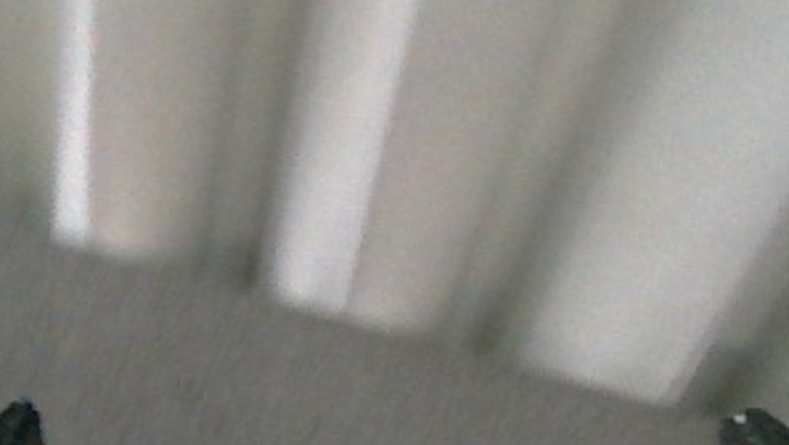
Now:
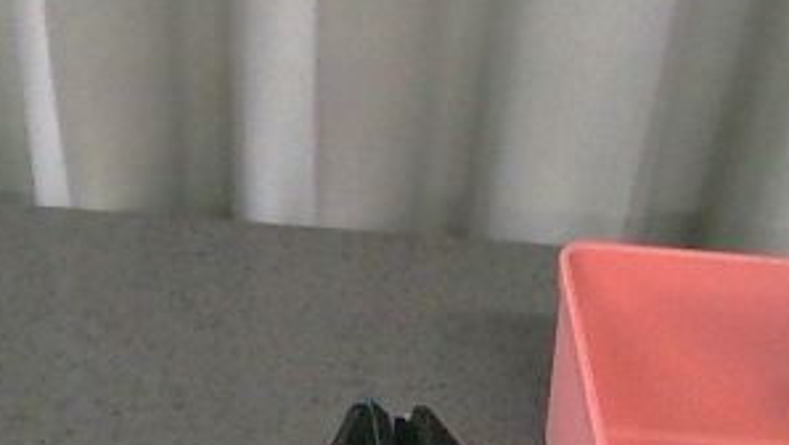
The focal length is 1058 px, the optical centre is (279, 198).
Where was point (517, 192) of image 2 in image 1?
[566, 318]
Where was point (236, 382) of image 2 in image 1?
out of view
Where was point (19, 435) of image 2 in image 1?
out of view
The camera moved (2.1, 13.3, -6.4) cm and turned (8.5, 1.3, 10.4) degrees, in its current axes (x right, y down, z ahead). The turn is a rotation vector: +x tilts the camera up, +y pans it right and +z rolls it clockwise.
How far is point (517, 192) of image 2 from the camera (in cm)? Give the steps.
Same point in image 1: (566, 318)
Lens distortion: small
With the camera's turn undone = (566, 318) rotated by (-8.5, -1.3, -10.4) degrees = (579, 425)
Shift in y = 425 − 192 = 233 px
Pixels from centre = 425 − 198 = 227 px
Depth = (focal length × move down − pixels from centre × move ahead) / shift = (1058 × 13.3 − 227 × (-6.4)) / 233 = (14071.4 − (-1452.8)) / 233 = 15524.2 / 233 = 66.6 cm
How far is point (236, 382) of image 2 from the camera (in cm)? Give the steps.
Same point in image 1: out of view, so can't triangulate
Depth ≈ 54.2 cm
